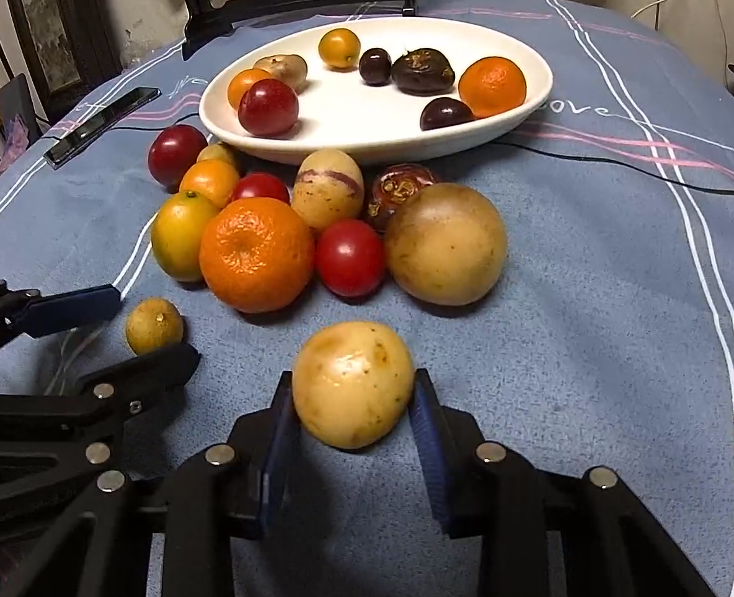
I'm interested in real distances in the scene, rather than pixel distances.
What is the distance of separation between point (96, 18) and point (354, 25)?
1480 millimetres

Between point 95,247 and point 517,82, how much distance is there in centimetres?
27.9

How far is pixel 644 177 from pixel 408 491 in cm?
20.9

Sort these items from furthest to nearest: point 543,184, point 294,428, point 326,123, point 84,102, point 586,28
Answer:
1. point 84,102
2. point 586,28
3. point 326,123
4. point 543,184
5. point 294,428

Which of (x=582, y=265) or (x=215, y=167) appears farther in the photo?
(x=215, y=167)

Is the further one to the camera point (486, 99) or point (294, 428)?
point (486, 99)

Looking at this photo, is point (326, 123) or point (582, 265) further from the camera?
point (326, 123)

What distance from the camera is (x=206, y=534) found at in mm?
52

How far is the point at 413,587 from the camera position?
8.8cm

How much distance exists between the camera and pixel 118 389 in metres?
0.10

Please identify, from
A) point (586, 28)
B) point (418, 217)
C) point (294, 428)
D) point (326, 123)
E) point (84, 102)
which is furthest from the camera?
point (84, 102)

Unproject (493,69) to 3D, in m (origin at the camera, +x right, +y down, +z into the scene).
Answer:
(0.076, -0.135, 0.188)

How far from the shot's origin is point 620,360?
0.391ft

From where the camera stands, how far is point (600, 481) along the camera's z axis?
0.06 meters

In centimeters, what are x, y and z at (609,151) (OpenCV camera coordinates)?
(15.0, -8.9, 18.9)

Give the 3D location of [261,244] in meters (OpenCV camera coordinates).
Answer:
(-0.037, -0.019, 0.130)

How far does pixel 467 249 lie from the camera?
0.406 feet

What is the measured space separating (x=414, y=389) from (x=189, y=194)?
122 mm

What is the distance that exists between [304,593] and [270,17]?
69.4 centimetres

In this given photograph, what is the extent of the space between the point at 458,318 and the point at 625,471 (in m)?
0.09

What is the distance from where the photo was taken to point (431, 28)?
0.953 feet

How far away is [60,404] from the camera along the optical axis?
0.08 m

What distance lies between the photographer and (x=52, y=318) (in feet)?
0.43
